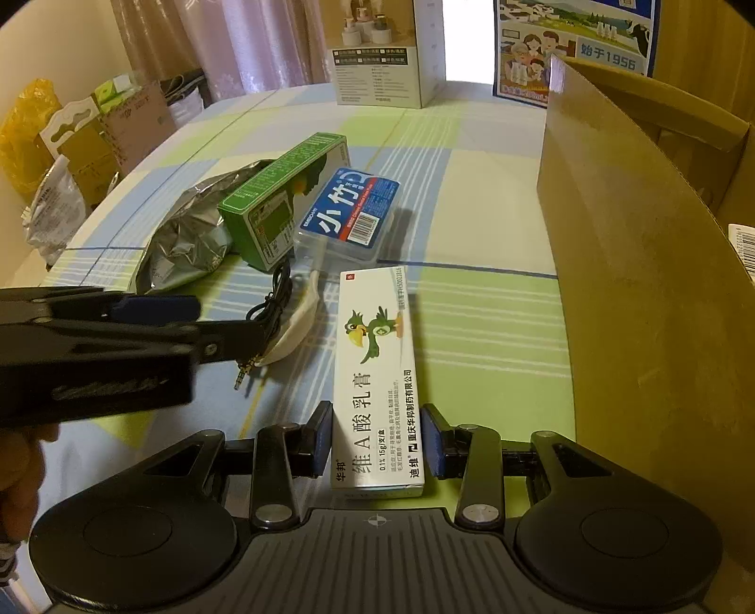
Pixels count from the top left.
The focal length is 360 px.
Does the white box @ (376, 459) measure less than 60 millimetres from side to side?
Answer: Yes
